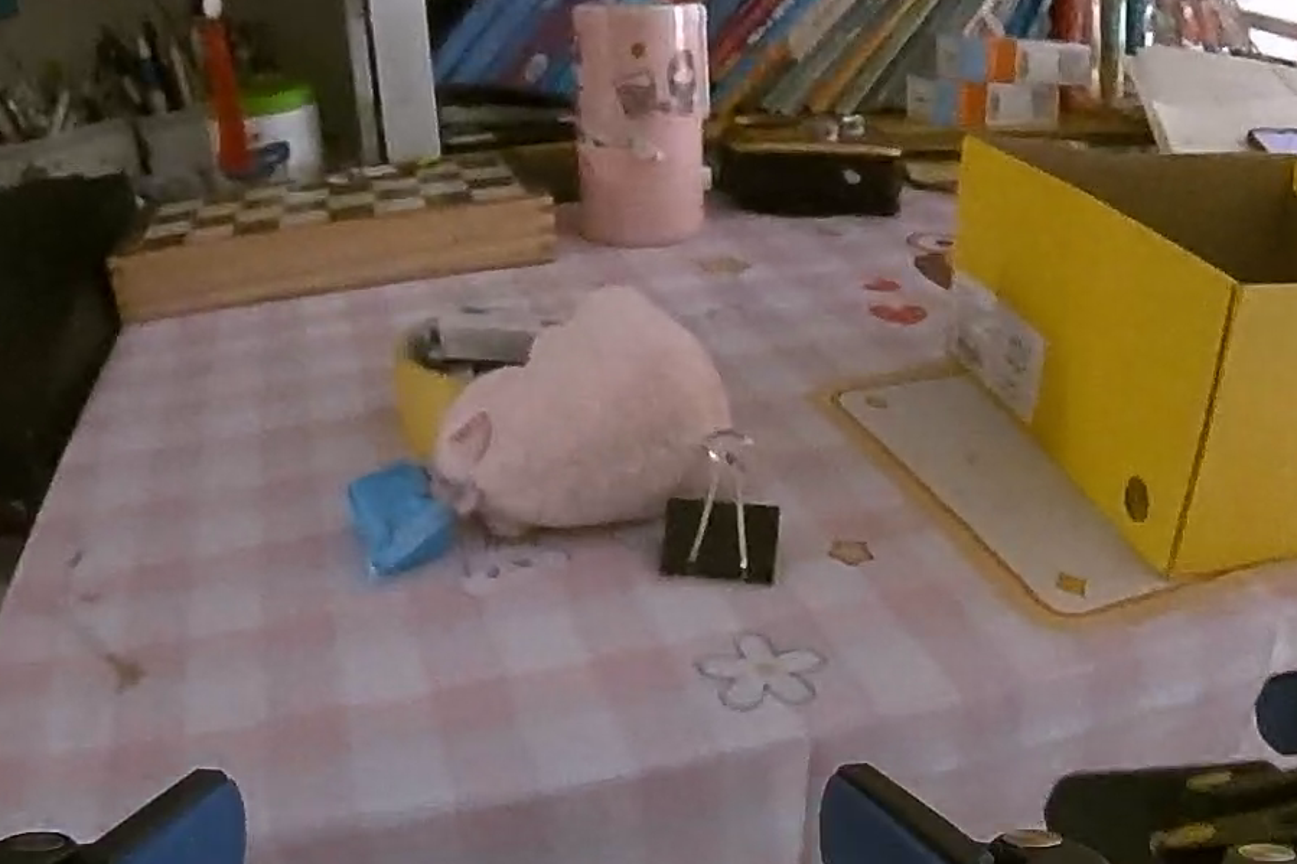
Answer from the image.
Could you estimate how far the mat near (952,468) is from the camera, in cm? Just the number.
44.6

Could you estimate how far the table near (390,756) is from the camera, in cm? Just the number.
32.2

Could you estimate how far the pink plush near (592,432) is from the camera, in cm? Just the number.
39.1

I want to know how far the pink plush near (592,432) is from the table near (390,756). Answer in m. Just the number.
0.141

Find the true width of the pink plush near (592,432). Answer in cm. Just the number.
10.8

